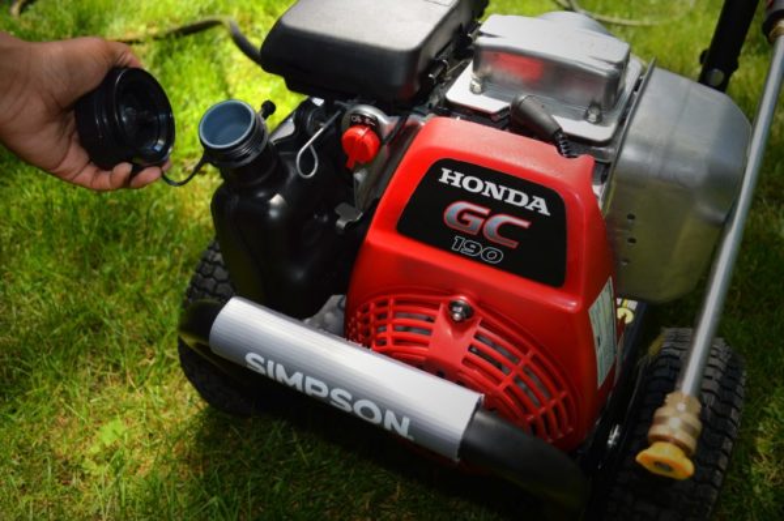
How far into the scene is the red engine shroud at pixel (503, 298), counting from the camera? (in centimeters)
105.8cm.
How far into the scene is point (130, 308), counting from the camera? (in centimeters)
150.3cm.
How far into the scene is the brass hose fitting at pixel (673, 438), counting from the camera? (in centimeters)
91.6cm.
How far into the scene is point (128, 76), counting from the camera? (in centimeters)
114.8cm.
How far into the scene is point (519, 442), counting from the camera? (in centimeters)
97.9cm.
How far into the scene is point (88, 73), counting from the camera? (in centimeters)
122.1cm.
